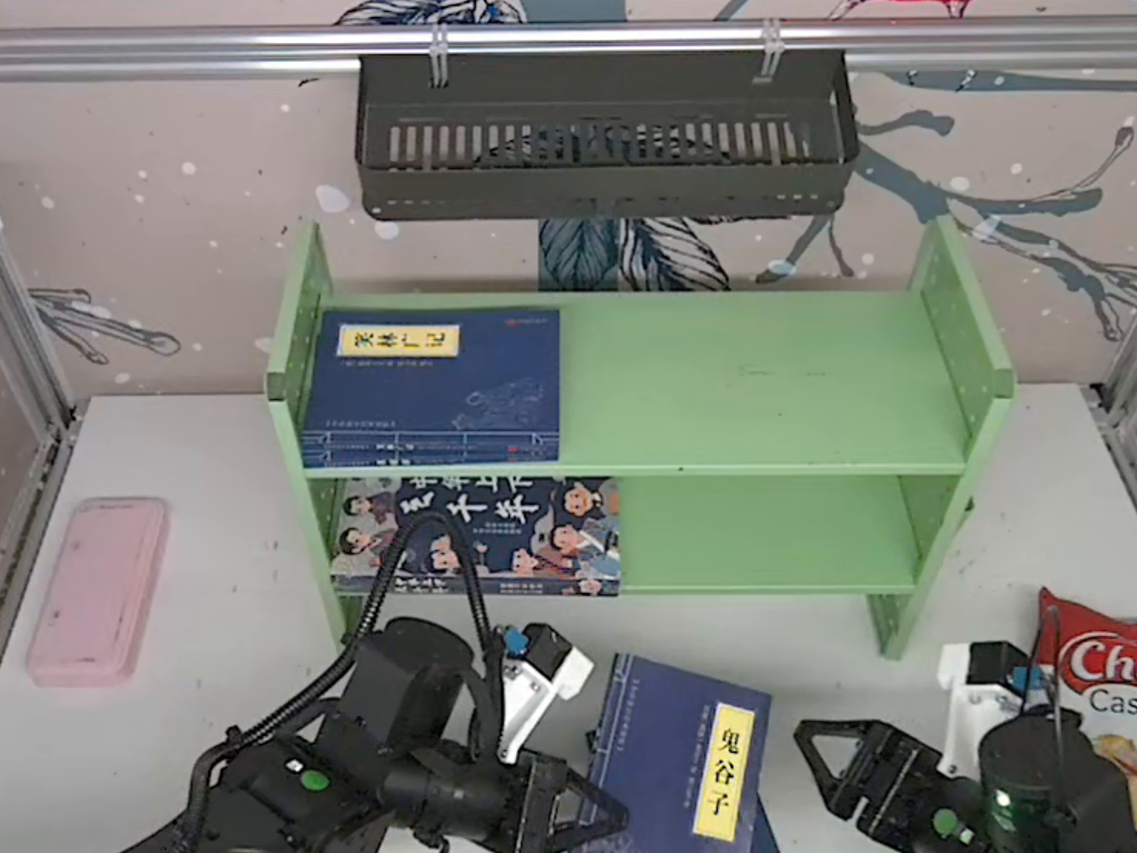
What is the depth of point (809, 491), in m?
0.977
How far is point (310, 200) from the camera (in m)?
1.084
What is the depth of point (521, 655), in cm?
73.3
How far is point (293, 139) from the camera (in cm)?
102.2
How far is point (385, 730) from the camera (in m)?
0.633
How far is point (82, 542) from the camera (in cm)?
108.1
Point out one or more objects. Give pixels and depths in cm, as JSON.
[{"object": "black hanging wire basket", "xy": [478, 137], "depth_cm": 107.7}, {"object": "pink pencil case", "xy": [108, 558], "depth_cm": 107.1}]
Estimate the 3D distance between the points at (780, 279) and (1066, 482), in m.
0.362
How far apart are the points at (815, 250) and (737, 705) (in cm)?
54.0
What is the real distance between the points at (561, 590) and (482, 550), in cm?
7.2
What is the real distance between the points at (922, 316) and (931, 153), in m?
0.226
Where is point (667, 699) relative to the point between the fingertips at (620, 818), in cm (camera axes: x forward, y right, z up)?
0.9, 3.4, 7.9
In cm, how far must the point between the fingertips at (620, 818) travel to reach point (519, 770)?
10.6
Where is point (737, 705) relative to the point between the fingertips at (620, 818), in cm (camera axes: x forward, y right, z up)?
3.7, 8.7, 7.0
